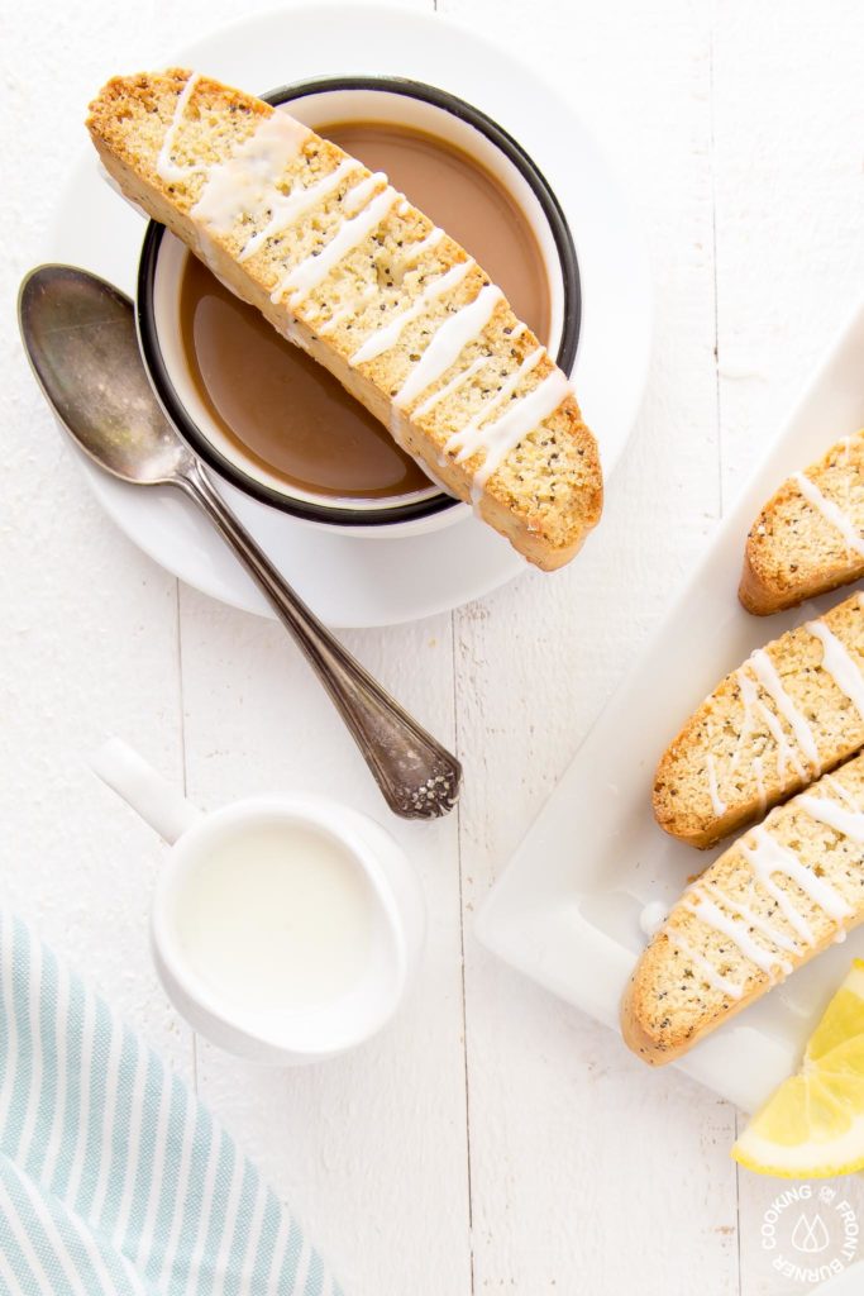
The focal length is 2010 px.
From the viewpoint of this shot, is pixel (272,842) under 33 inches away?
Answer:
yes
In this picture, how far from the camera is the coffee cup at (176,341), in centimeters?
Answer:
41.2 centimeters
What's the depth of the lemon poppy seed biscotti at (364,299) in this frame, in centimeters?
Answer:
39.7 centimeters
